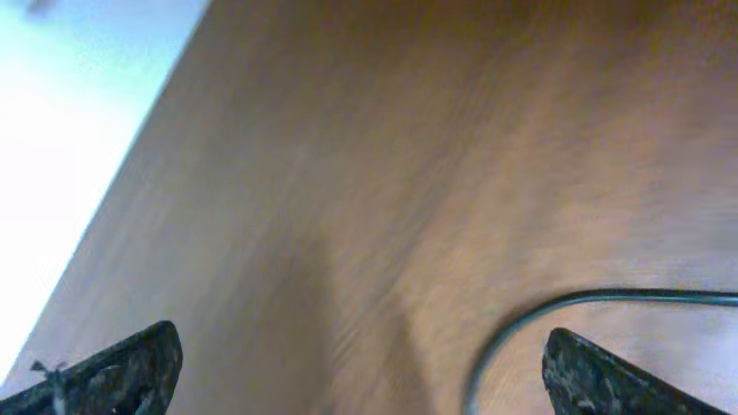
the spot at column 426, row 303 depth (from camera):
23.4 cm
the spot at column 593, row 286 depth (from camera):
19.4 cm
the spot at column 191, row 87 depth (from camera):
45.0 cm
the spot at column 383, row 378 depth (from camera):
23.3 cm
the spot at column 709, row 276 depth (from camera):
17.3 cm
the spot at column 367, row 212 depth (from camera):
27.5 cm
